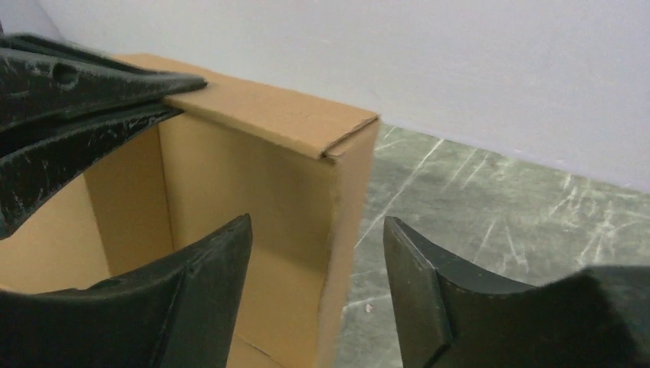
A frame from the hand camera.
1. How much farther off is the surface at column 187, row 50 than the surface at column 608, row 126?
Approximately 203 mm
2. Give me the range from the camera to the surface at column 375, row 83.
Approximately 454 mm
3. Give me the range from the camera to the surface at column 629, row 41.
Approximately 300 mm
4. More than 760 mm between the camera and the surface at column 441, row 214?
No
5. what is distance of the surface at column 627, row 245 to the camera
Approximately 362 mm
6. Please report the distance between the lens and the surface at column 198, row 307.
Approximately 92 mm
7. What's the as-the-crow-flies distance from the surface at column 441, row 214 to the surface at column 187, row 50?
Approximately 490 mm
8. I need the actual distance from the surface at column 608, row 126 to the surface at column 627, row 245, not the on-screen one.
Approximately 133 mm
